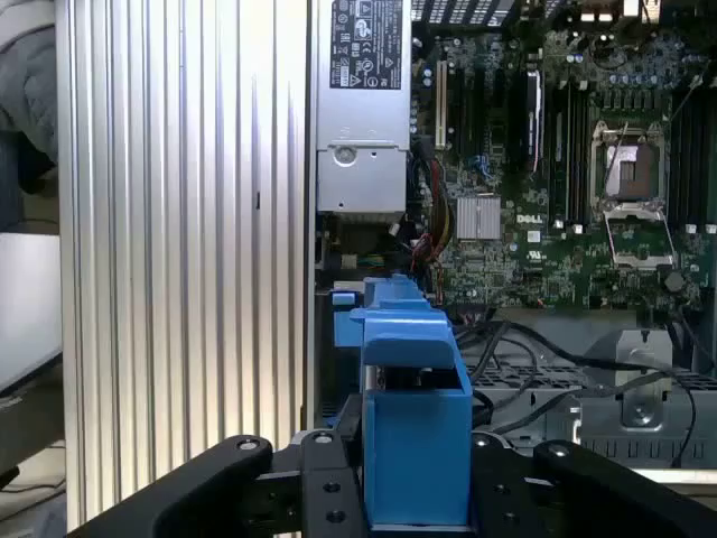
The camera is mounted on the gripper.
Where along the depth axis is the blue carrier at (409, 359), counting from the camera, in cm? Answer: 9.7 centimetres.
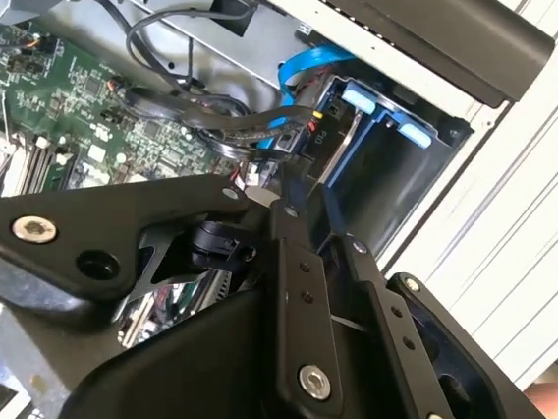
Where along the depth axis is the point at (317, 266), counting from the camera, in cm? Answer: 9.7 centimetres.
